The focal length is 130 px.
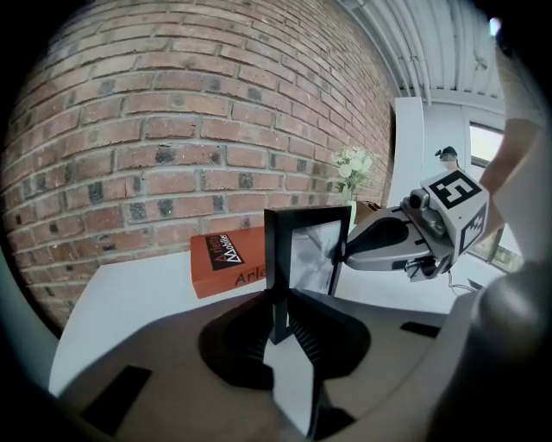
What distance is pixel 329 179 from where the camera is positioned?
395 millimetres

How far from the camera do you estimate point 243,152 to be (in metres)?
0.298

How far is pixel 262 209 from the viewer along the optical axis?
38.1cm

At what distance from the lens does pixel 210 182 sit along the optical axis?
0.909ft

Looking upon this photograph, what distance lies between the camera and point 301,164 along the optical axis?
0.409 meters

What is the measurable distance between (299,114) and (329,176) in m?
0.267

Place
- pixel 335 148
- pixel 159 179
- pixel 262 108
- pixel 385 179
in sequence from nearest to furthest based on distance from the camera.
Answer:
pixel 159 179 < pixel 262 108 < pixel 335 148 < pixel 385 179

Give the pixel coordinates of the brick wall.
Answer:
(172, 113)

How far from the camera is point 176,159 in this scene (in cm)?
21.9

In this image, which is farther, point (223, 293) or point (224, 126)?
point (224, 126)

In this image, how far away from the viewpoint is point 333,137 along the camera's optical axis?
1.501 feet

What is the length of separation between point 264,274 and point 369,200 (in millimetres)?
992

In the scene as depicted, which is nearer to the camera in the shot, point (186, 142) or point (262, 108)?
point (186, 142)

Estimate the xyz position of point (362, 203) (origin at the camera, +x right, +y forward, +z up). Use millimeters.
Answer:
(422, 580, 99)

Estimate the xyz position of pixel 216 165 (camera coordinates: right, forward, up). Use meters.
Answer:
(-0.144, 0.272, 0.135)

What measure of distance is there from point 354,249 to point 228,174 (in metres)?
0.303

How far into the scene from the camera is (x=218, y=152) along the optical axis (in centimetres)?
26.6

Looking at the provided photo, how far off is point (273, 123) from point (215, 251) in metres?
0.359
